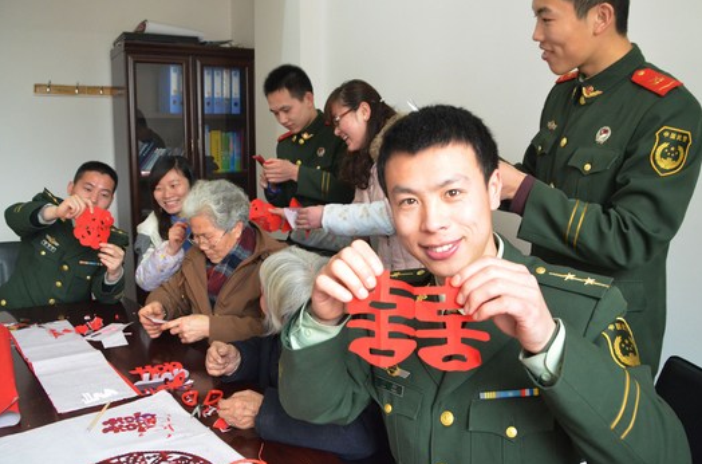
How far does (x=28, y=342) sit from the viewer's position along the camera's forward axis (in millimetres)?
2121

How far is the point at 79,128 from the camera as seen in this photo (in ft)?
16.5

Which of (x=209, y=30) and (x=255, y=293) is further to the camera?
(x=209, y=30)

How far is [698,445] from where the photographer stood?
1.23 metres

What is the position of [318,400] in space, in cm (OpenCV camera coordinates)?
(-7, 34, 121)

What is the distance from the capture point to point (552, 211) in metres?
1.48

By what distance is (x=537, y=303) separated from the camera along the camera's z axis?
90 cm

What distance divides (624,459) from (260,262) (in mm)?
1553

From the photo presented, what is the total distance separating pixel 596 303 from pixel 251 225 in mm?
1591

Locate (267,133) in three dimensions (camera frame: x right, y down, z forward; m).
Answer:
(-0.63, -0.75, 4.50)

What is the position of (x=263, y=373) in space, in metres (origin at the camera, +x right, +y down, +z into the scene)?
(-0.26, 0.42, 1.76)

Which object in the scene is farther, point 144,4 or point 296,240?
point 144,4

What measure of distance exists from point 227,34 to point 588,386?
17.1 feet

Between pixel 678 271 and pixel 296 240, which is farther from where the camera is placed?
pixel 296 240

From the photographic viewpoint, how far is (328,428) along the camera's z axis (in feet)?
4.47

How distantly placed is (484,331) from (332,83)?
120 inches

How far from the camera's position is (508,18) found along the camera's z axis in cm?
256

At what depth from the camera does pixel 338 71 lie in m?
3.80

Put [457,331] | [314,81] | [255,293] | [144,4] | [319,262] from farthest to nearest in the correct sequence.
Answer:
1. [144,4]
2. [314,81]
3. [255,293]
4. [319,262]
5. [457,331]

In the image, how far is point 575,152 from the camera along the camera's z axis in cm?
168

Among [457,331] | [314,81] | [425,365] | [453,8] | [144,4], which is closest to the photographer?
[457,331]

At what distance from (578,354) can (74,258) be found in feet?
8.62

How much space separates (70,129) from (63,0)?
40.6 inches
